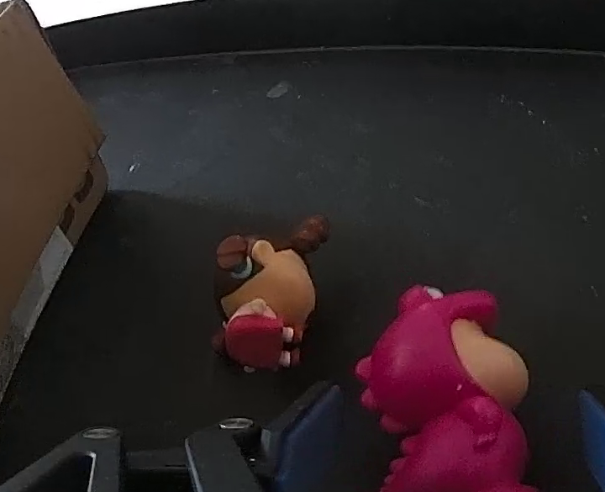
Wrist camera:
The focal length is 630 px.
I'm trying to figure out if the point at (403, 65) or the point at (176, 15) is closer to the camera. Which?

The point at (403, 65)

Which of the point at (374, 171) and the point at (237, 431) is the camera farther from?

The point at (374, 171)

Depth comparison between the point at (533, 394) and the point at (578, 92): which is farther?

The point at (578, 92)

